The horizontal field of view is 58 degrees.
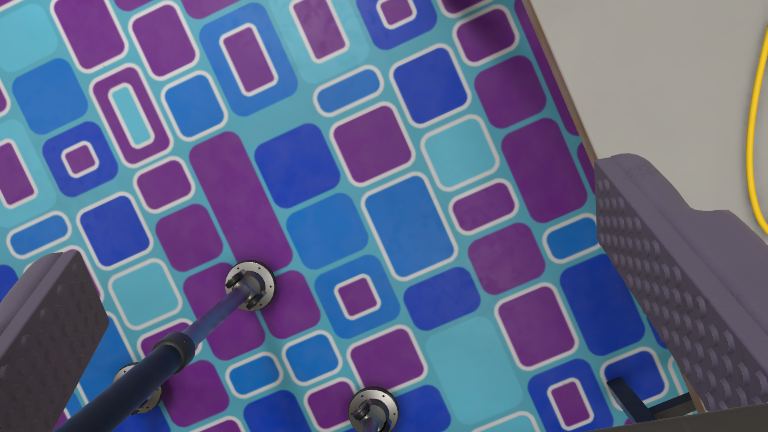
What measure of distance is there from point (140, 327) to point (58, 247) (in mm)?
220

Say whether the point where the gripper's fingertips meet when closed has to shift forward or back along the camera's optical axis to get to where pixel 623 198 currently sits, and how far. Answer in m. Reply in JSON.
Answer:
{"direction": "back", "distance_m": 0.023}

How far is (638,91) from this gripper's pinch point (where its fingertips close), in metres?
0.330

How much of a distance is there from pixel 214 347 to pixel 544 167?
713mm

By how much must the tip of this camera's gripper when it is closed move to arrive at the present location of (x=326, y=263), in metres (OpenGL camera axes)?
(-0.099, -0.084, -1.161)

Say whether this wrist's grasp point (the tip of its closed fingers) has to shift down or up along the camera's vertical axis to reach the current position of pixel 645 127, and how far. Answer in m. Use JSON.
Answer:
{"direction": "up", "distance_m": 0.061}

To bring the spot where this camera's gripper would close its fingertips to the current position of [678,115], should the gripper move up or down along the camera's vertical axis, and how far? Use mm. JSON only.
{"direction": "up", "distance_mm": 68}

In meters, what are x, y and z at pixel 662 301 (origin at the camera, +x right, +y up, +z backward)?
(0.047, -0.014, -0.118)

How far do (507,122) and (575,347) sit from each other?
1.440 ft

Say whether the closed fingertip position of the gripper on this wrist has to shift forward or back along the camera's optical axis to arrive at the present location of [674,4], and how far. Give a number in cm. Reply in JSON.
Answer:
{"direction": "forward", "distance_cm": 26.7}

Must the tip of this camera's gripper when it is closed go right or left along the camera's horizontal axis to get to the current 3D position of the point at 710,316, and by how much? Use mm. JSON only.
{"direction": "right", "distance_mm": 56}

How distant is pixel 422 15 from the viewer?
1257 millimetres

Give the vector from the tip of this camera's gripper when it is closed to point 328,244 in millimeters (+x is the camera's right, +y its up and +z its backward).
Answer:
(-95, -48, -1157)

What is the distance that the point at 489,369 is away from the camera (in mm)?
1316

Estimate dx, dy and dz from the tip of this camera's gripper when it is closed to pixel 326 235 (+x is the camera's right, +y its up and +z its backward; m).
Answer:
(-0.099, -0.031, -1.156)

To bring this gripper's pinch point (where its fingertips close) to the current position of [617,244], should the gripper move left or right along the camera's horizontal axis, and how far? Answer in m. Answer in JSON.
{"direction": "right", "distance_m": 0.055}

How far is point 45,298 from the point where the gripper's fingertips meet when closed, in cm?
6.0

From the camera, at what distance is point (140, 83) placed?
1.300m

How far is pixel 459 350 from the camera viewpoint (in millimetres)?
1315

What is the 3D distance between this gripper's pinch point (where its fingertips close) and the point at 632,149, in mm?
325
